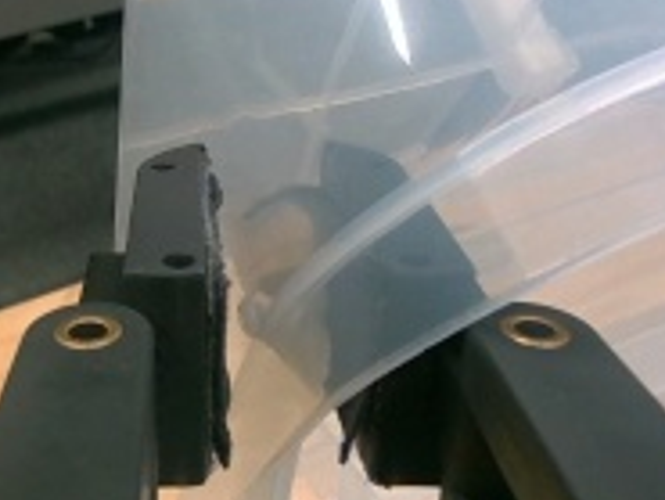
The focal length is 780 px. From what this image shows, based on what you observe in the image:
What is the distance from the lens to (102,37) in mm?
2079

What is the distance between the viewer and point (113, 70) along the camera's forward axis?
1.945 m

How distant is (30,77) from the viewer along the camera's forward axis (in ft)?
6.239

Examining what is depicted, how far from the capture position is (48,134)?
171.0cm

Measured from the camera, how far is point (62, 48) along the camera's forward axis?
2.019m

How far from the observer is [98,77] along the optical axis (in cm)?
192.0
